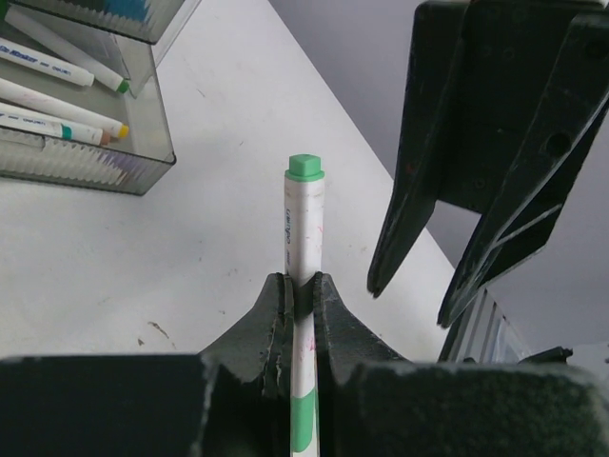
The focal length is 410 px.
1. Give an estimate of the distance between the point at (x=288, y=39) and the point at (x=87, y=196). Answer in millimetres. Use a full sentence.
Going straight from the point at (x=288, y=39) to the point at (x=87, y=196) covers 484 millimetres.
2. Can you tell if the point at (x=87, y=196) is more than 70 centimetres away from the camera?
no
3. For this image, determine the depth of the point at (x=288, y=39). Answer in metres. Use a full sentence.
The z-distance from the camera to the point at (x=288, y=39) is 0.669 metres.
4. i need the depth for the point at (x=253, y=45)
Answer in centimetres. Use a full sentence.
Relative to the camera, the point at (x=253, y=45) sits at a depth of 57.8 centimetres.
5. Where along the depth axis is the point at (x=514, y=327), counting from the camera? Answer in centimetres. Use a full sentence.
In this image, the depth of the point at (x=514, y=327) is roughly 75.3 centimetres.
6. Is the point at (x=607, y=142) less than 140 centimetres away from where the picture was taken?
yes
